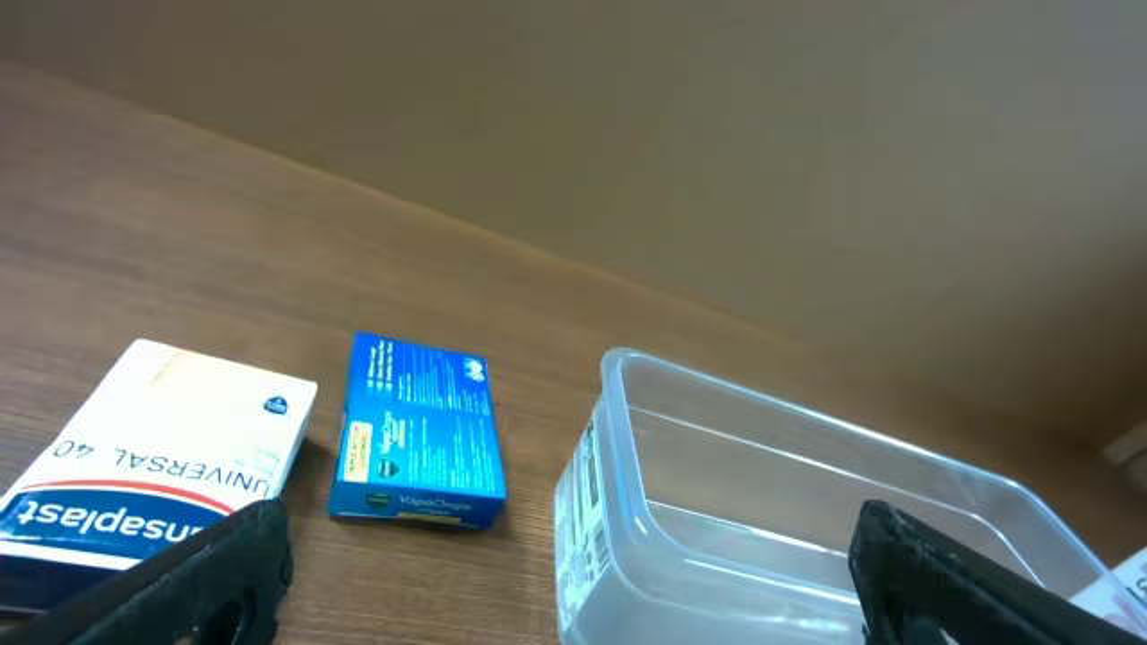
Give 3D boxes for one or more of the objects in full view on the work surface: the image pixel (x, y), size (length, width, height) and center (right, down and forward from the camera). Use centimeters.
blue box: [418, 441]; [10.6, 7.9, 3.4]; [-8.6, 6.1, 31.6] cm

